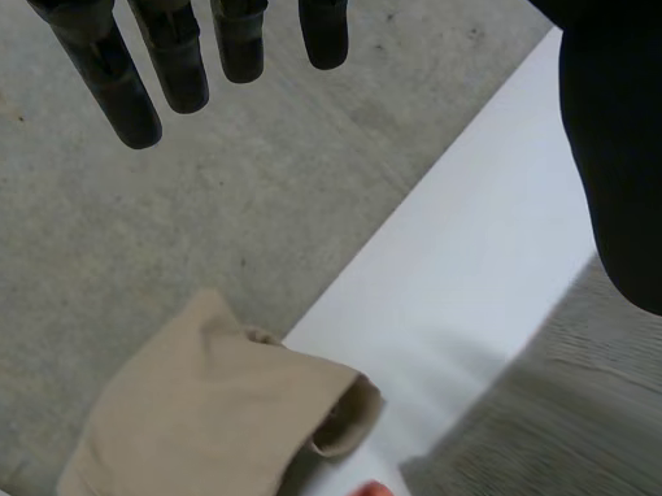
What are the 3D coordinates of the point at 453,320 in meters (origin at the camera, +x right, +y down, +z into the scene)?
(0.089, 0.052, 0.367)

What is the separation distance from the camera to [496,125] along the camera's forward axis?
588 millimetres

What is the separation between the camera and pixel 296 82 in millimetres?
609

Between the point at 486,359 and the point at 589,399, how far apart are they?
77 millimetres

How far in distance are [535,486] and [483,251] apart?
20.6cm

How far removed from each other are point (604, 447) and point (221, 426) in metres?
0.240

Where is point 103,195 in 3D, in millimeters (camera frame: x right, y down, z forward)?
(-250, -58, 563)

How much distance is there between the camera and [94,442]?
411 mm

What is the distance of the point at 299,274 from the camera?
2.073 feet

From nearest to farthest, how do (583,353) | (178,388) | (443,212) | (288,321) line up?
1. (583,353)
2. (178,388)
3. (443,212)
4. (288,321)

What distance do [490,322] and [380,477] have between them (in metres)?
0.120

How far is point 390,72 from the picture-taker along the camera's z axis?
2.099ft

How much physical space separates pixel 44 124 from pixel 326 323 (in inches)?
14.41

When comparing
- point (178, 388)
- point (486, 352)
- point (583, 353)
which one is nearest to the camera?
point (583, 353)

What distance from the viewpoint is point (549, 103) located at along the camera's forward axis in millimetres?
510

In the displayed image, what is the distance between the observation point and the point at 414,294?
1.449 feet

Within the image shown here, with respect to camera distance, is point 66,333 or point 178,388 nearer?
point 178,388

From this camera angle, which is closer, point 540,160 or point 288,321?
point 540,160

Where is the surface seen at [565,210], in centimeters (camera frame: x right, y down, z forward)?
(16.4, -2.6, 35.4)

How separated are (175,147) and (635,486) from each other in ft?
1.728

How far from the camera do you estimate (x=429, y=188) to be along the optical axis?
2.005ft

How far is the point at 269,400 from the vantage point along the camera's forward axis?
349 mm

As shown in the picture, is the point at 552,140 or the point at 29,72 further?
the point at 29,72
